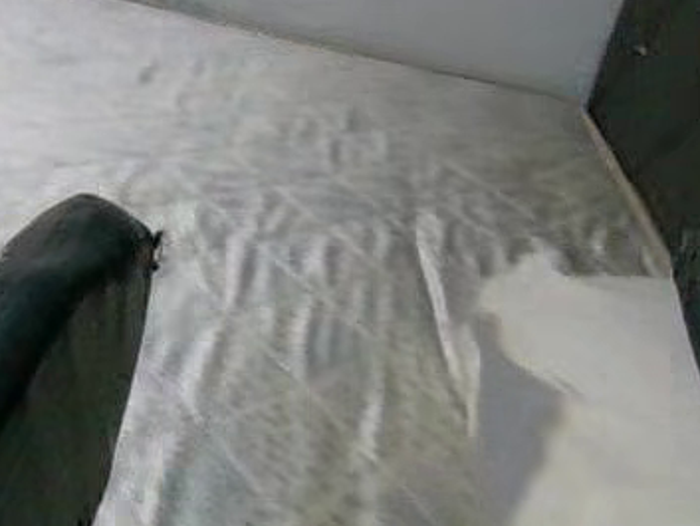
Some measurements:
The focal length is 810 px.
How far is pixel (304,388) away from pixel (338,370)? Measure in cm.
4.0 cm
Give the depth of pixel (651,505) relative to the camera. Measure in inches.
16.9 in
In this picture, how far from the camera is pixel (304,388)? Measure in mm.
651 mm
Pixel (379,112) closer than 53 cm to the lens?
no
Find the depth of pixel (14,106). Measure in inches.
36.8 in
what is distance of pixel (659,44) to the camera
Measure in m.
1.112 m
